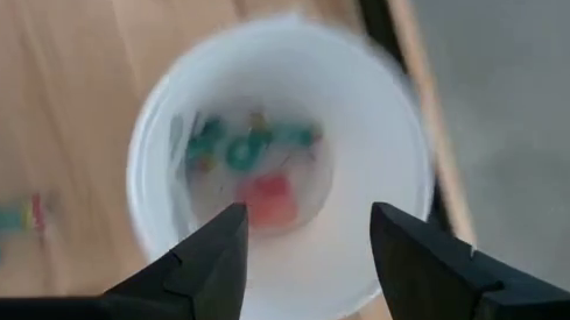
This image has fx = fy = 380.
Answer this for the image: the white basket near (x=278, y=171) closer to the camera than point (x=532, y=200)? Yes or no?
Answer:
Yes
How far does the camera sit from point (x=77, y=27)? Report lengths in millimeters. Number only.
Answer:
272
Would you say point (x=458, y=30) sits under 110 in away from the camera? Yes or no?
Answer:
Yes
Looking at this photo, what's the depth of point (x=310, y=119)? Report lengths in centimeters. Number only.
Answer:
28.3
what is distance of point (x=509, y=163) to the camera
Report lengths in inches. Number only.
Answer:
51.3
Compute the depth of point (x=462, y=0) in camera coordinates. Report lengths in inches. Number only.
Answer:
50.2
